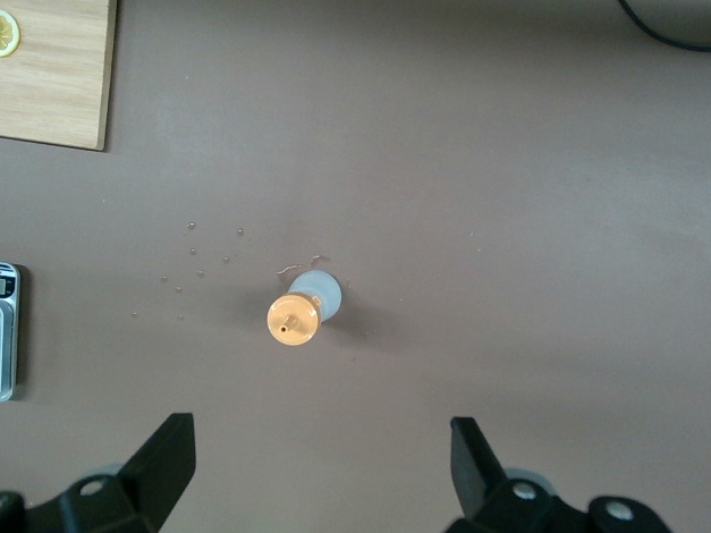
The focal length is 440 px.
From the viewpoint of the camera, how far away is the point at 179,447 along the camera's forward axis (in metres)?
0.14

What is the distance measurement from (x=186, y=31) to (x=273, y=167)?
21.7 cm

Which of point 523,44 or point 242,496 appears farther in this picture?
point 242,496

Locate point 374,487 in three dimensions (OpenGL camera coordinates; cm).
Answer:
(2.8, -31.9, -63.1)

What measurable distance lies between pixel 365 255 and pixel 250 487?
382 millimetres

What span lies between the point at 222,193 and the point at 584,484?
2.129 feet

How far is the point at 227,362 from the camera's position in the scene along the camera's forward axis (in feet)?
2.06

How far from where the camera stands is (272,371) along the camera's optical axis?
0.62 m

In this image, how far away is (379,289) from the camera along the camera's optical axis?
60.3cm

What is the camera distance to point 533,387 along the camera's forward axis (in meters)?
0.60

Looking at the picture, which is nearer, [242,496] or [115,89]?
[115,89]

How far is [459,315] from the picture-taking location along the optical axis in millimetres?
599

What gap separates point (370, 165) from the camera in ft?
1.93

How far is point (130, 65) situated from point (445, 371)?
0.60 metres

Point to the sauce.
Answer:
[303,310]

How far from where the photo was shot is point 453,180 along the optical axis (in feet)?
1.91

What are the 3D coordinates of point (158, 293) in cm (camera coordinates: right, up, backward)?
(-28.1, -3.8, -62.3)

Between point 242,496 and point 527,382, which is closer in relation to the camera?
point 527,382
